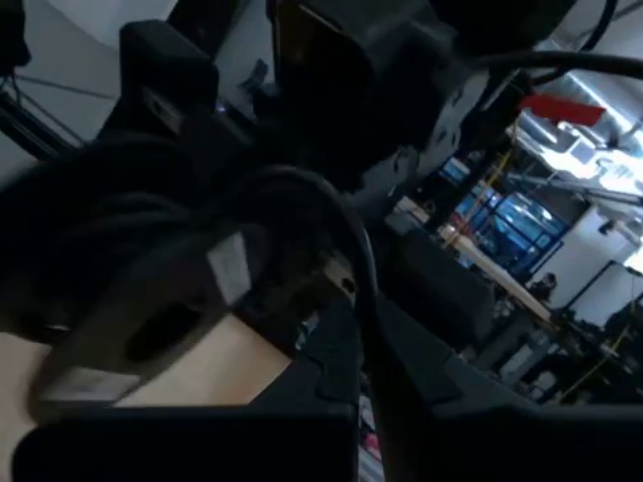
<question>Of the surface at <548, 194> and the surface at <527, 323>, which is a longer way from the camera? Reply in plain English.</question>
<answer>Between the surface at <548, 194> and the surface at <527, 323>, the greater distance from the camera belongs to the surface at <548, 194>.</answer>
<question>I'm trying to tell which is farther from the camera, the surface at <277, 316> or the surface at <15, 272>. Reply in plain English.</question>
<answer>Between the surface at <277, 316> and the surface at <15, 272>, the one lying at greater depth is the surface at <277, 316>.</answer>
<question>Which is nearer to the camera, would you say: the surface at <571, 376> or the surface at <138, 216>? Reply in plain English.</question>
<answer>The nearer to the camera, of the surface at <571, 376> and the surface at <138, 216>, is the surface at <138, 216>.</answer>
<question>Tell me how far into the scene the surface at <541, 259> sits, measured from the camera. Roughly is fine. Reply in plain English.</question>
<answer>The surface at <541, 259> is at a depth of 4.6 m.</answer>
